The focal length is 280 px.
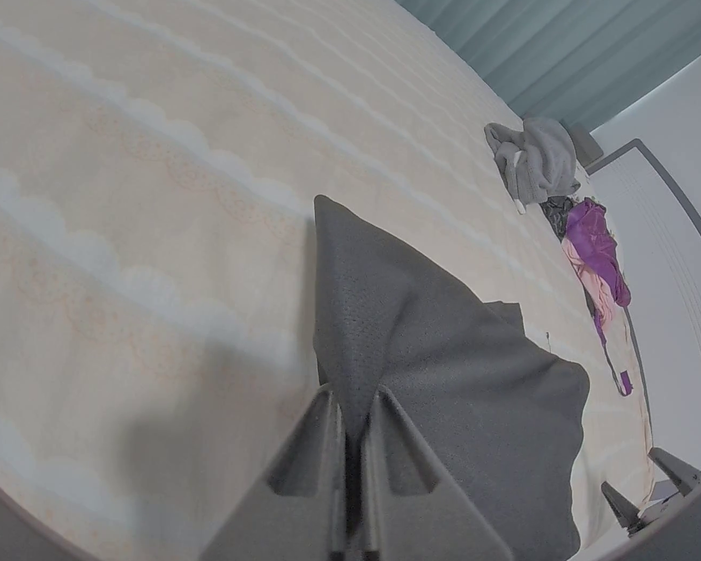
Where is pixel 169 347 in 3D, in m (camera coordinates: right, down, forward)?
(-0.067, 0.026, 0.093)

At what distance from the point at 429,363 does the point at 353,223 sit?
8.8 centimetres

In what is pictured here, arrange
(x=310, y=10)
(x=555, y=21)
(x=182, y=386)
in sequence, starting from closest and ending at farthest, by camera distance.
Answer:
(x=182, y=386) → (x=310, y=10) → (x=555, y=21)

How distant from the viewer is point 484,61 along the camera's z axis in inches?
41.79

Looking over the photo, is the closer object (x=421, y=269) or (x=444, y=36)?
(x=421, y=269)

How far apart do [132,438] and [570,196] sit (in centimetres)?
76.9

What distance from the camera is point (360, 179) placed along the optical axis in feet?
0.617

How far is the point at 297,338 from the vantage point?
12.5 cm

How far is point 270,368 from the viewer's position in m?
0.114

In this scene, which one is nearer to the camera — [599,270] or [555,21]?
[599,270]

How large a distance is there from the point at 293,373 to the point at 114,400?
71mm

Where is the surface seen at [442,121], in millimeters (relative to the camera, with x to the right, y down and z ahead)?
(128, -217, 335)

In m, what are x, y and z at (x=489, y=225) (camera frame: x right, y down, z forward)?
(0.155, -0.059, 0.286)

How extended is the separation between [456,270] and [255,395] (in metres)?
0.173

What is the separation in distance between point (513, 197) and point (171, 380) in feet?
1.497

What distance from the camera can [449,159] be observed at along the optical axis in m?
0.292

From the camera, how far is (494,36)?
94.1 centimetres

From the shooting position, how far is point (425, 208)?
0.222 metres

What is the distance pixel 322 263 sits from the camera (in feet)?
0.430

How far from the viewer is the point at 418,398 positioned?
13.9 cm

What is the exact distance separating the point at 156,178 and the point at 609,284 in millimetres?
739

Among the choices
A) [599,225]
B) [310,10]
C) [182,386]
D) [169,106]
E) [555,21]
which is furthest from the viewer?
[555,21]

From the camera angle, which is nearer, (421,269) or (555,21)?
(421,269)
